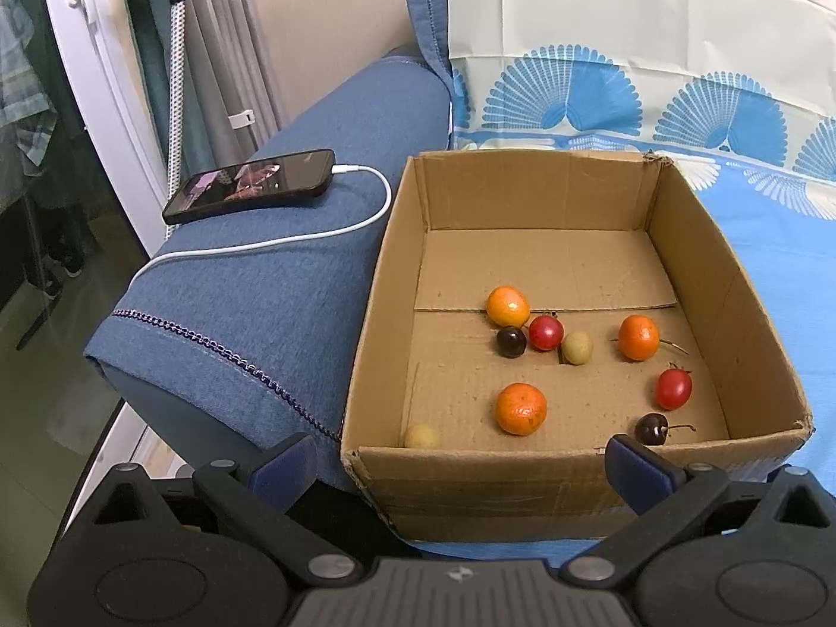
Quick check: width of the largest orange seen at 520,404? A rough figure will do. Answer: about 38 millimetres
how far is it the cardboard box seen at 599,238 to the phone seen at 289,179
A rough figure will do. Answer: about 339 millimetres
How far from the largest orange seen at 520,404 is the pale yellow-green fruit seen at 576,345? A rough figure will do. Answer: about 87 millimetres
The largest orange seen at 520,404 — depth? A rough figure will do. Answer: about 312 millimetres
